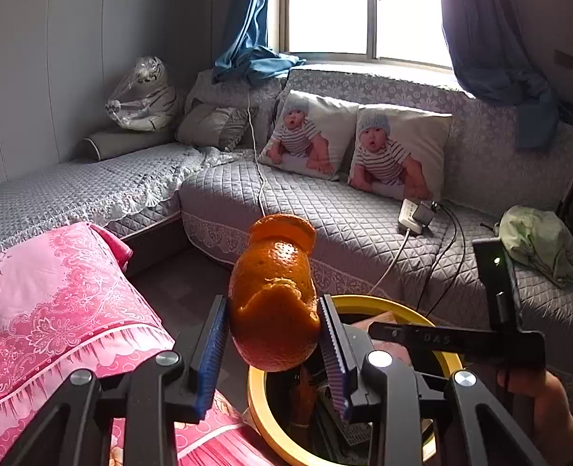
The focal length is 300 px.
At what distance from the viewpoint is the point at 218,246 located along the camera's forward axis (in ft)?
3.58

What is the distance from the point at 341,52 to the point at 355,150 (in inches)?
38.11

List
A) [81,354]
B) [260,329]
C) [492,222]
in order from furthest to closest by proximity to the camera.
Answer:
[492,222] → [81,354] → [260,329]

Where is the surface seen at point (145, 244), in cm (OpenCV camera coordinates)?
(-58.9, 5.1, 113.4)

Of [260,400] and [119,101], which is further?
[119,101]

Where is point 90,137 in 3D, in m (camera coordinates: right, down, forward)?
(-1.194, -0.585, 1.440)

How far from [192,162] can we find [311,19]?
1.35 meters

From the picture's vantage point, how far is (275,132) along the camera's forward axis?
1.32 metres

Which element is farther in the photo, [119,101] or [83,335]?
[119,101]

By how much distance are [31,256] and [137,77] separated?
1455 millimetres

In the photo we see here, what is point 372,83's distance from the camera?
3.984 ft

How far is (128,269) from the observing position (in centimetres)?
113.1

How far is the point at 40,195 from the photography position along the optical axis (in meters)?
0.99

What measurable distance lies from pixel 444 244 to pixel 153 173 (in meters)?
1.14

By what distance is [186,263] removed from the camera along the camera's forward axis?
4.412 feet

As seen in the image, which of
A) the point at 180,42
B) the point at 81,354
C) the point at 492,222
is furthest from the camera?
the point at 180,42

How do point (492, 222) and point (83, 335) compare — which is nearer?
point (83, 335)

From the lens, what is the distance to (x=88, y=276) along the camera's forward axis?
386mm

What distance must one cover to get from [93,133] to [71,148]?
0.19m

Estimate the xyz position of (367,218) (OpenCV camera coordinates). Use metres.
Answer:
(0.245, -0.044, 0.872)

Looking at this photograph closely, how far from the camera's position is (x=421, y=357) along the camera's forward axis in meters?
0.36

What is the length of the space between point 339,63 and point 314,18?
1.398 feet

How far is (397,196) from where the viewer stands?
102.1 cm
